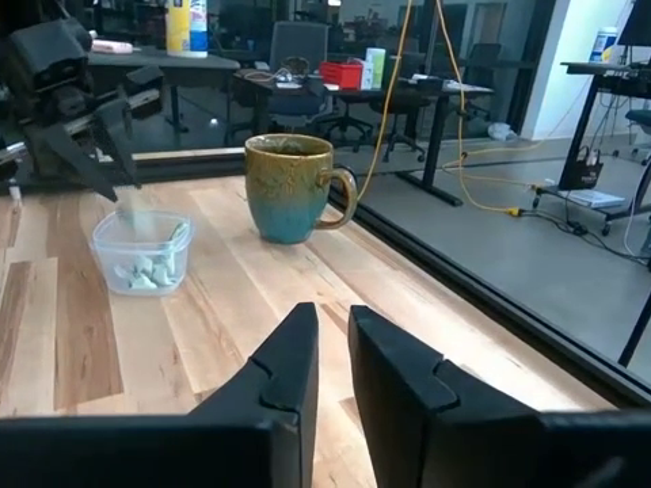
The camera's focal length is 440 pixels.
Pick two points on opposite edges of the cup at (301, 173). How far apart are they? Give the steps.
Real size: about 12.9 cm
Opposite edges: (301, 136), (301, 241)
Size in pixels = 241 - 136 = 105 px
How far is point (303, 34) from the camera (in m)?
2.931
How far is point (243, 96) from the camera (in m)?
2.719
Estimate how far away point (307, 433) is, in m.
0.073
